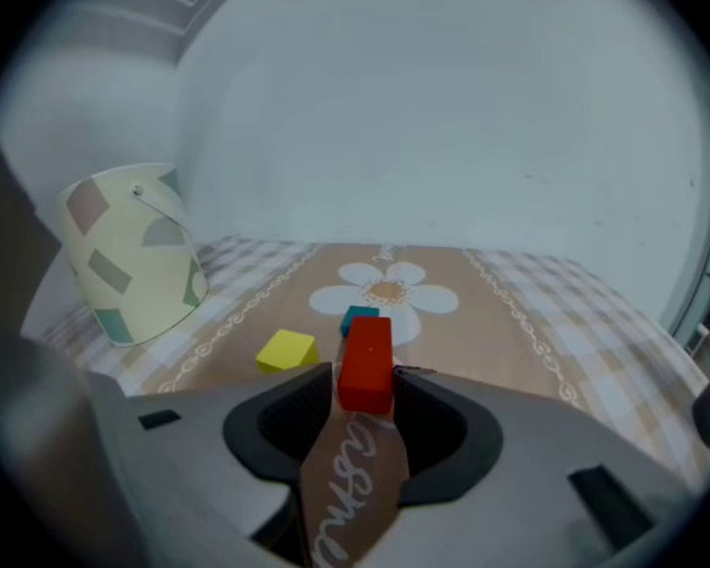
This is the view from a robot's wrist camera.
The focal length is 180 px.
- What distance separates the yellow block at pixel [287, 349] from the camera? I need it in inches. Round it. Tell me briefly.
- Close to 5in.
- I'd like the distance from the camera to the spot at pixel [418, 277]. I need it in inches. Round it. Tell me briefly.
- The camera is 10in from the spot at pixel [418, 277].
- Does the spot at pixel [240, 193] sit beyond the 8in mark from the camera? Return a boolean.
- true
